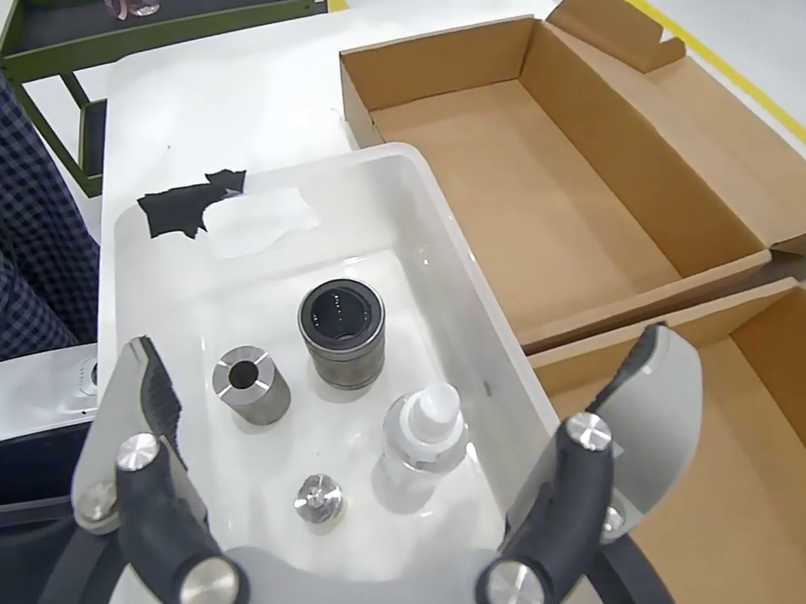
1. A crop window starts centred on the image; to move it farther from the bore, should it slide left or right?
right
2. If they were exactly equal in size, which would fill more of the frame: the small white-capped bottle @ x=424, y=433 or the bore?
the small white-capped bottle
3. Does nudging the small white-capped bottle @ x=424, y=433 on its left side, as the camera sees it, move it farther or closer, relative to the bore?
farther
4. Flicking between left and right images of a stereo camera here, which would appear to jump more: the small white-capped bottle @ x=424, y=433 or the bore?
the small white-capped bottle
